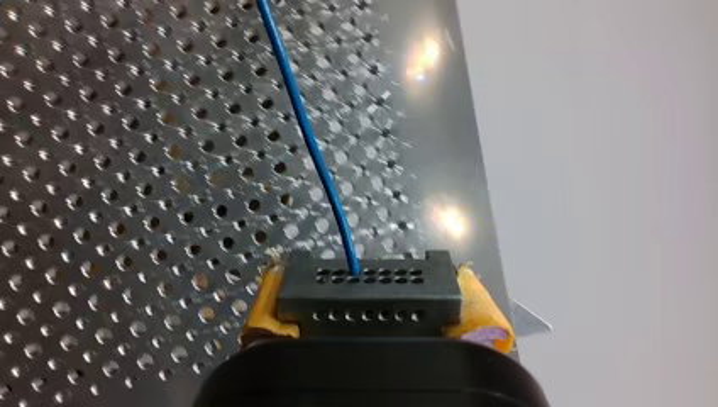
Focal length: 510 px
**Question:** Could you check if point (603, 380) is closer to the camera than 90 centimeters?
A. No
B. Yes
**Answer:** B

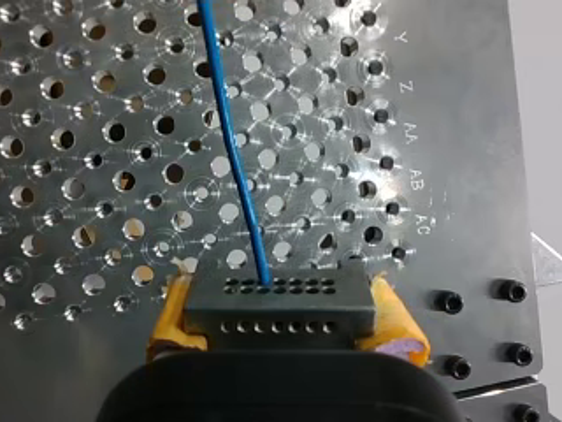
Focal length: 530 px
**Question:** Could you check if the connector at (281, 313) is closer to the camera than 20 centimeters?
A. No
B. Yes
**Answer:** B

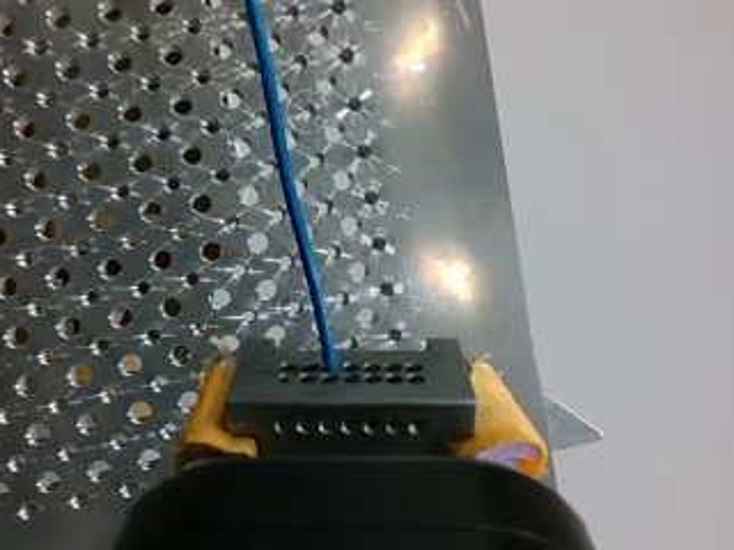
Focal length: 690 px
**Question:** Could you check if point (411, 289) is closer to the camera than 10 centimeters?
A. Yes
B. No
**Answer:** B

